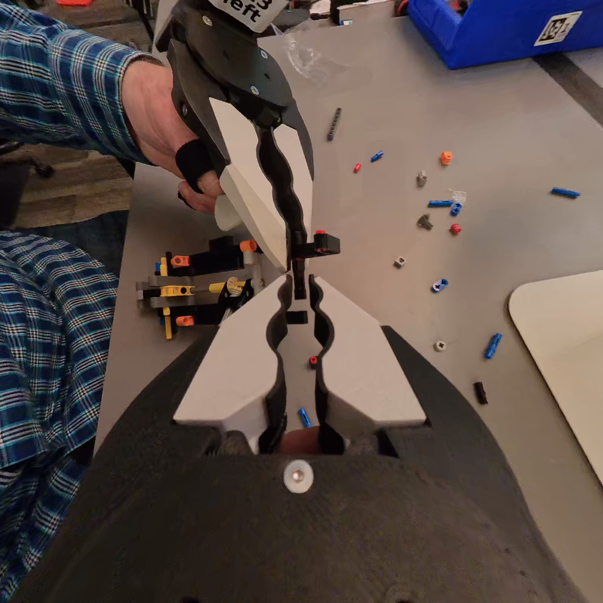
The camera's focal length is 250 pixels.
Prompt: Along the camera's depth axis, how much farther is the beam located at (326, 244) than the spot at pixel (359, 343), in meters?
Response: Roughly 0.048m

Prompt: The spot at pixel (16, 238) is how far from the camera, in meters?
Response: Roughly 0.280m

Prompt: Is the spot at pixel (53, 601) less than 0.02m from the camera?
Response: No

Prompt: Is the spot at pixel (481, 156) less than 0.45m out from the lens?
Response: Yes

